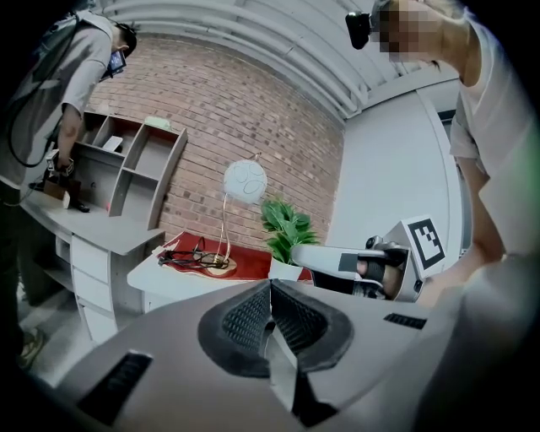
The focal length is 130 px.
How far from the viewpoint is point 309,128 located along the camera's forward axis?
1102mm

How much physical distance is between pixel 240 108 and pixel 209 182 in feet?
2.111

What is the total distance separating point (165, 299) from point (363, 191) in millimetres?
1474

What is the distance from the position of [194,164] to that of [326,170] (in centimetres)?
120.9

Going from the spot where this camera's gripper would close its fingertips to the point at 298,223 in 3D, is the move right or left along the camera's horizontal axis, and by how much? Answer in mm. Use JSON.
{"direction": "right", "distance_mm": 95}

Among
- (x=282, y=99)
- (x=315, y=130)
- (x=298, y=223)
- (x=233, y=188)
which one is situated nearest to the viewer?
(x=233, y=188)

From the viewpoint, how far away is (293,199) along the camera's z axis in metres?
1.056

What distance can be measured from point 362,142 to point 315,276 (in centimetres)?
170.6

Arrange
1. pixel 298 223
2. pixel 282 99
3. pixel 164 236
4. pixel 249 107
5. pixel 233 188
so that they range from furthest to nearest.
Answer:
pixel 282 99 → pixel 249 107 → pixel 164 236 → pixel 298 223 → pixel 233 188

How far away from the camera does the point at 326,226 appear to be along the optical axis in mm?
1271

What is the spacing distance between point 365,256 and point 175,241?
24.68 inches

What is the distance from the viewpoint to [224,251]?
0.580 metres

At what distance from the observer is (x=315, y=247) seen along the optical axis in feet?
0.449

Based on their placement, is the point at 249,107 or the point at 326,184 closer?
the point at 249,107

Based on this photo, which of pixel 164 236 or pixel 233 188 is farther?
pixel 164 236

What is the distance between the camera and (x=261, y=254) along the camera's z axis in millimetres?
770

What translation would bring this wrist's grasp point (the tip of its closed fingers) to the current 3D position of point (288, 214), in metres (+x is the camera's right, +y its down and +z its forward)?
(0.057, -0.064, 0.322)

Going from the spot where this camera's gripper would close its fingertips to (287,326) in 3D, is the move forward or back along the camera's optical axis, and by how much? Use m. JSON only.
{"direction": "back", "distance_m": 0.032}

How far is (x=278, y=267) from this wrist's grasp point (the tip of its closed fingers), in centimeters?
26.4

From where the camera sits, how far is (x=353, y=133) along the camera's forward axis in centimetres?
126.0

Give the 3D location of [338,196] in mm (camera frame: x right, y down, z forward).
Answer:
(765, -239, 1290)

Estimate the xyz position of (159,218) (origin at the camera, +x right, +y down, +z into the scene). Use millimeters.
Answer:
(-667, 6, 636)

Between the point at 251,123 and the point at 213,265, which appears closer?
the point at 213,265

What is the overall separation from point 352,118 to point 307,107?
0.792 meters

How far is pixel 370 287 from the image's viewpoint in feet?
0.352

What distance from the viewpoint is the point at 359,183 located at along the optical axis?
3.623 feet

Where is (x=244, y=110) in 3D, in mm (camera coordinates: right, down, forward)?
(-192, -835, 814)
